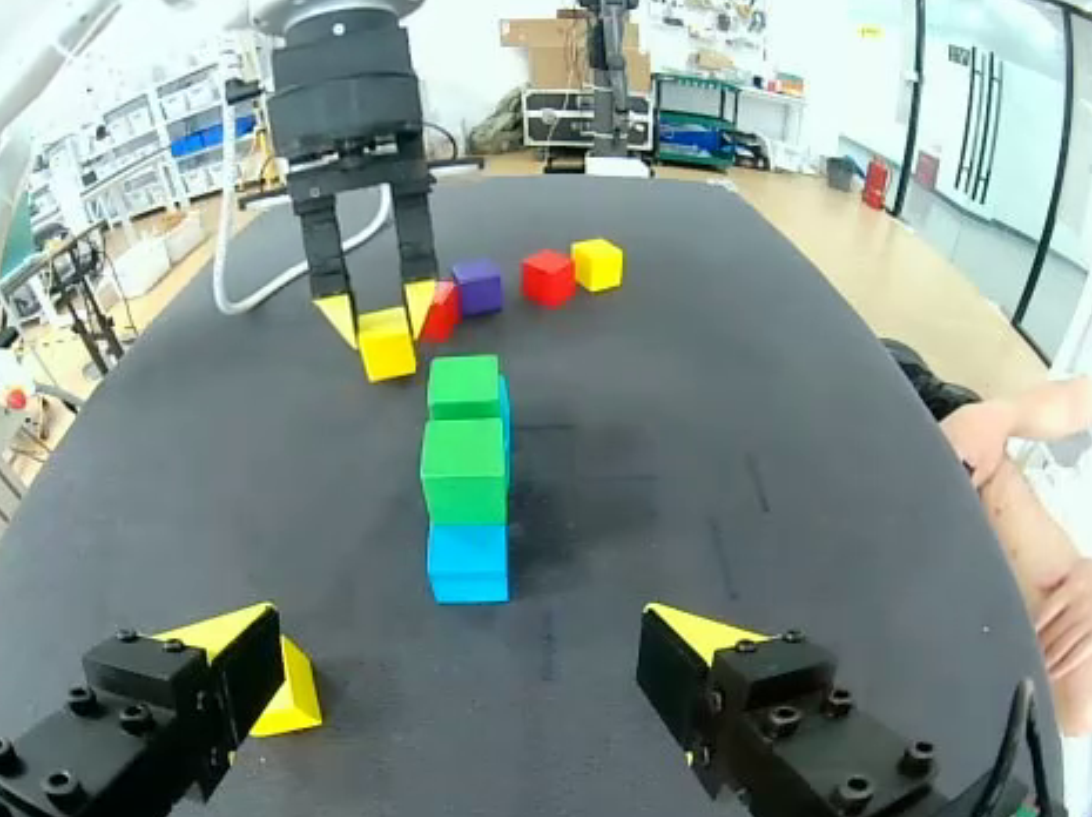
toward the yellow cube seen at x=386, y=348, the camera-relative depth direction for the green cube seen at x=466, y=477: farther
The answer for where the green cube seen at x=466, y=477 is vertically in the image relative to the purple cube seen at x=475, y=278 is down.
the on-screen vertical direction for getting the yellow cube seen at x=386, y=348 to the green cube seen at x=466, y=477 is down
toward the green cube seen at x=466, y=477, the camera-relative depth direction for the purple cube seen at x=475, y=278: closer
